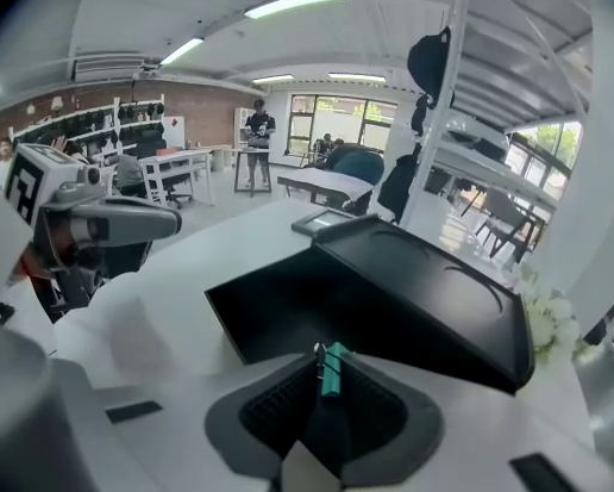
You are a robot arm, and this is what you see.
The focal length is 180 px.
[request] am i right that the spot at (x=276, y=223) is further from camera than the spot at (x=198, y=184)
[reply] No
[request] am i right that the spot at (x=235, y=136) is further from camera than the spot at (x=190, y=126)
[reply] Yes
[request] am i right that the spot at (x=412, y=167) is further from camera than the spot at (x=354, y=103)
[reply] No
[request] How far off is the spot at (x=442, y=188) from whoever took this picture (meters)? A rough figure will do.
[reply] About 2.0m
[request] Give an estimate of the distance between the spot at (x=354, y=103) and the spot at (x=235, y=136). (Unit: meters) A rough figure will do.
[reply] About 3.6m
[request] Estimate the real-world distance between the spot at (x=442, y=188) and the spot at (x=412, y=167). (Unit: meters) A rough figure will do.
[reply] About 2.2m
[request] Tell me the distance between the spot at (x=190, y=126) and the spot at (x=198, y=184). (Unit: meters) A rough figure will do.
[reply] About 1.8m
